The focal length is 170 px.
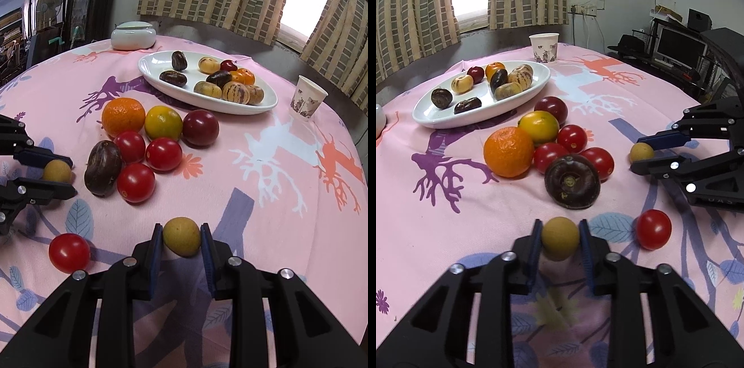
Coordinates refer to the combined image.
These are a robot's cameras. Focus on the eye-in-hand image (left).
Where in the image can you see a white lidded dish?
(133,35)

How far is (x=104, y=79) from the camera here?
0.246 m

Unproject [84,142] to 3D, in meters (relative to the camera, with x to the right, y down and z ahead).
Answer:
(-0.106, -0.045, 0.161)

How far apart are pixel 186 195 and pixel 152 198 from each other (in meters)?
0.029

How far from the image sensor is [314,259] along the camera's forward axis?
0.400 feet

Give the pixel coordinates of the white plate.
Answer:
[267,105]

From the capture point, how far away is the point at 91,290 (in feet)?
0.199

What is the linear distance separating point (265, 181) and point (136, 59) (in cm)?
36.8

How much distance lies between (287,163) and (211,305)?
0.185 meters

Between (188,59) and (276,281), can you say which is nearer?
(276,281)

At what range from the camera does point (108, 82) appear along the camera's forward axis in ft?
0.725

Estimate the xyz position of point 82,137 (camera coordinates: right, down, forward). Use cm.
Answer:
(-11.2, -5.1, 16.4)

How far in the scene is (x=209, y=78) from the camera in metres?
0.225

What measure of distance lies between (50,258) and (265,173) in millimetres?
210

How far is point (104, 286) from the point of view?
0.063 metres

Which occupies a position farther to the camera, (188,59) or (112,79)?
(188,59)

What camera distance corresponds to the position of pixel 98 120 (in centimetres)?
17.8

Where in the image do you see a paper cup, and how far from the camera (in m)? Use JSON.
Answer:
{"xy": [308, 98], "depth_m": 0.244}

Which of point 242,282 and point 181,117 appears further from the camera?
point 181,117

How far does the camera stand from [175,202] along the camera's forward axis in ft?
0.472
